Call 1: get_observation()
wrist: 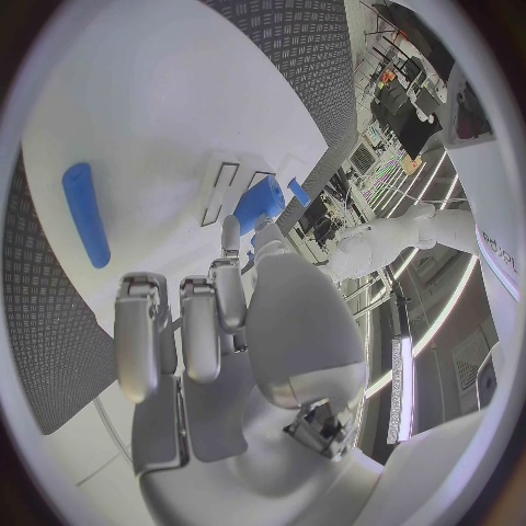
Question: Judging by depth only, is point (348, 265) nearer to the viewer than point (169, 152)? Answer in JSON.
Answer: {"answer": false}

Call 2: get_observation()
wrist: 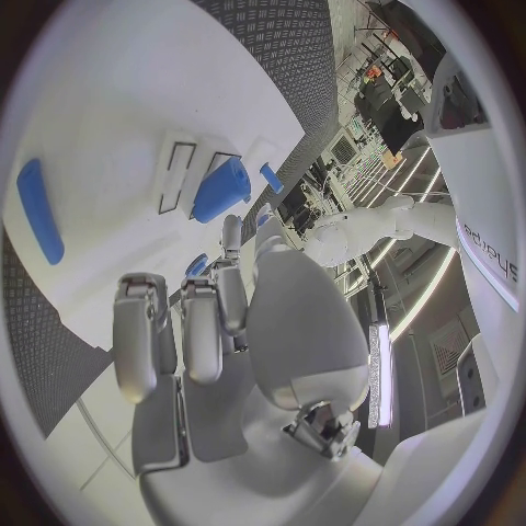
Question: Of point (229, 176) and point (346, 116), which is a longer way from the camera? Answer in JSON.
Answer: {"answer": "point (346, 116)"}

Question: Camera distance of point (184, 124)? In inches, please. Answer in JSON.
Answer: {"answer_in": 3.0}

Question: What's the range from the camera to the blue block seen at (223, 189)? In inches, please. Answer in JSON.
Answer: {"answer_in": 4.8}

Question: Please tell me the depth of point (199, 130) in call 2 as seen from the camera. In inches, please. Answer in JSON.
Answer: {"answer_in": 3.6}

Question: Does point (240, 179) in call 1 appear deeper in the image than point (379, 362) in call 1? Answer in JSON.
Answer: {"answer": false}

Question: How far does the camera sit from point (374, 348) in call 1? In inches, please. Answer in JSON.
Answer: {"answer_in": 80.0}

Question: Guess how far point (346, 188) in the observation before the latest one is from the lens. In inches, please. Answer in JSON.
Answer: {"answer_in": 25.7}

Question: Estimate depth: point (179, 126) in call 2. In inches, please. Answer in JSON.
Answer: {"answer_in": 3.0}

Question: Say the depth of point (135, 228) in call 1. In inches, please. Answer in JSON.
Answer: {"answer_in": 3.3}

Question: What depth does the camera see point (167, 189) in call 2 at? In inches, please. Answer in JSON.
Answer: {"answer_in": 3.8}

